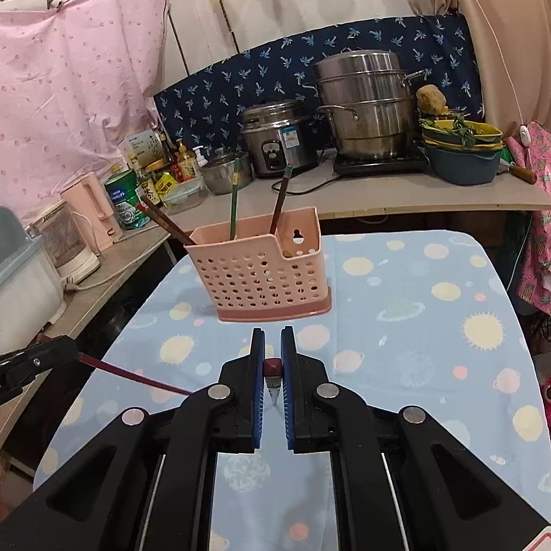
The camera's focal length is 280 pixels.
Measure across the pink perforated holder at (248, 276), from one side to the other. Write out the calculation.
Real size ≈ 15.9 cm
Opposite edges: (249, 218), (267, 320)
Size in pixels = √((267 - 249)² + (320 - 218)²) = 104 px
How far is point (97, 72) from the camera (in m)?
0.773
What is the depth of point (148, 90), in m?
1.053
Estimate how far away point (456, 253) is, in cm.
42.6
